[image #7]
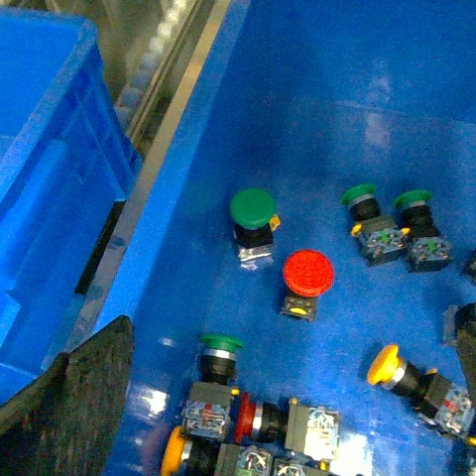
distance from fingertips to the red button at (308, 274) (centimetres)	20
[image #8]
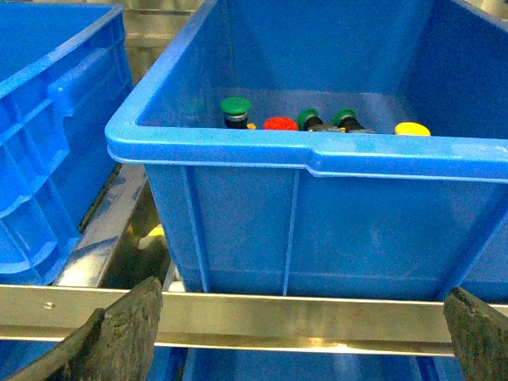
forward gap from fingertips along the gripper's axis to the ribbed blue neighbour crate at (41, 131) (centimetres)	20
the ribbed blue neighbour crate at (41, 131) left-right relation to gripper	left
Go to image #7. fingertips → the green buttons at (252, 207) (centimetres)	23
